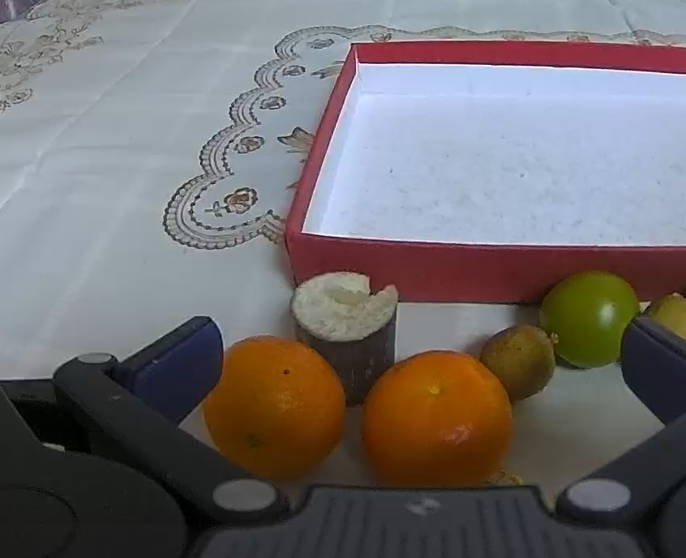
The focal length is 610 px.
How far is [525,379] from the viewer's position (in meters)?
0.188

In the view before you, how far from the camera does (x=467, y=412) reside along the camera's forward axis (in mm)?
164

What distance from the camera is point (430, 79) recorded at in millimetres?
354

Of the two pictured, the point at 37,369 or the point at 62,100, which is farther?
the point at 62,100

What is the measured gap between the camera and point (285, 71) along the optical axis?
41.5 centimetres

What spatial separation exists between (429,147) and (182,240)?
0.138 m

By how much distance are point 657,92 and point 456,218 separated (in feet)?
0.587

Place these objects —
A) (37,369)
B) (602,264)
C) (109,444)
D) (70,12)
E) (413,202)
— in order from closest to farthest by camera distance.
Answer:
(109,444) < (602,264) < (37,369) < (413,202) < (70,12)

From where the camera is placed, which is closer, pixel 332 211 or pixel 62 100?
pixel 332 211

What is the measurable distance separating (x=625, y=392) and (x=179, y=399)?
0.495 ft

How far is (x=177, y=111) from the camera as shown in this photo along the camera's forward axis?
15.06 inches

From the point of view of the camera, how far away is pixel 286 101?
37.9 centimetres

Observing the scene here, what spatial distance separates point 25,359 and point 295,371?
0.137 meters

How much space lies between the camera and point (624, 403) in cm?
19.1

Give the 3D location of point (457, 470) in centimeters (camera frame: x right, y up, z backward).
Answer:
(3.0, -5.4, -16.2)

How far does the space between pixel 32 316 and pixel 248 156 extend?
0.493 ft

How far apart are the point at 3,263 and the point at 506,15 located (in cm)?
42.6

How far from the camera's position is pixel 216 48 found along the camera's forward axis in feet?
1.512

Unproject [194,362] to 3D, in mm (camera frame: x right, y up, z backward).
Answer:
(-33, -19, -130)

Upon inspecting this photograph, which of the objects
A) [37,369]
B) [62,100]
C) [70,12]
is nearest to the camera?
[37,369]

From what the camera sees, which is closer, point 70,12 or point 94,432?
point 94,432

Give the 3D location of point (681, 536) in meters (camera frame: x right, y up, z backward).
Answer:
(0.033, -0.028, -0.051)

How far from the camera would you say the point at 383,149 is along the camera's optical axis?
1.045ft
